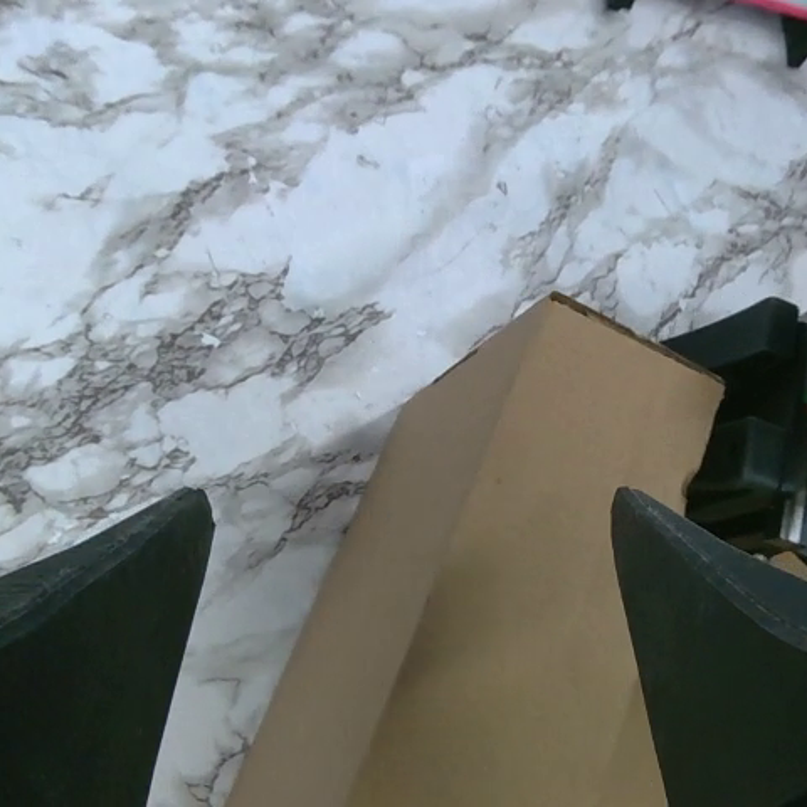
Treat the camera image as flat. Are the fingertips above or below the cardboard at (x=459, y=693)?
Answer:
above
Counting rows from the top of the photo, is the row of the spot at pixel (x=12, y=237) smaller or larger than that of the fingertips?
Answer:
smaller
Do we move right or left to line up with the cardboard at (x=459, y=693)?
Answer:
right
